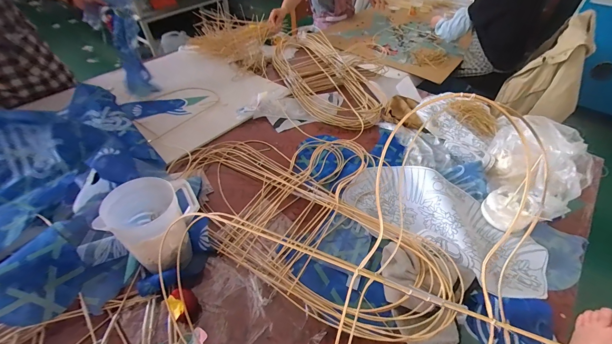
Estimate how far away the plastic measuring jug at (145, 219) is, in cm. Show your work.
Edge pixels: (91, 224), (187, 224)
Real size: about 22.3 cm
Size in pixels = 187 - 91 = 96 px
Focal length: about 270 px
Distance = focal length * real size / size in pixels = 270 * 22.3 / 96 = 62.7 cm
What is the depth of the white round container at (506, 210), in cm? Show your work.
Edge pixels: (480, 209), (537, 209)
Real size: about 15.8 cm
Size in pixels = 537 - 480 = 57 px
Distance = focal length * real size / size in pixels = 270 * 15.8 / 57 = 74.8 cm
